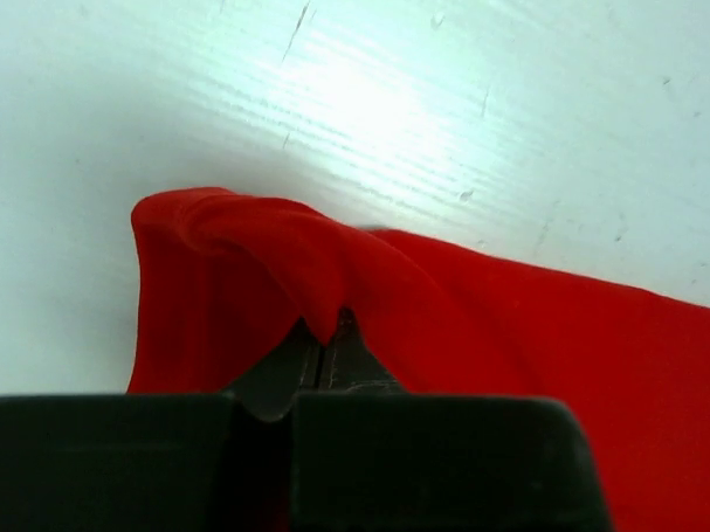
Q1. Tell me how far into the scene point (693, 463) sits, measured from the camera. No need to be exact. Reply in plain English.
A1. Maybe 21 centimeters.

Q2. Tell me how far into the scene the red cloth near (473, 320) sits, measured from the camera. No need to be exact. Reply in plain English.
A2. Maybe 18 centimeters.

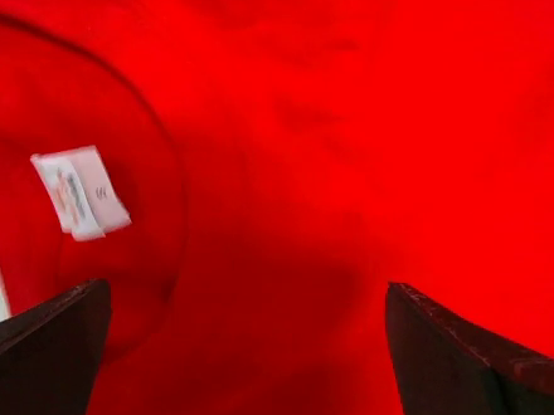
Q3. Tell me how far into the scene the red t-shirt near (398, 120) sits, measured from the camera. No need to be exact. Reply in plain English.
A3. Maybe 18 centimeters.

Q4. Tell me how far into the scene point (64, 400) sits, measured from the camera. No need to be exact. Reply in plain English.
A4. Maybe 11 centimeters.

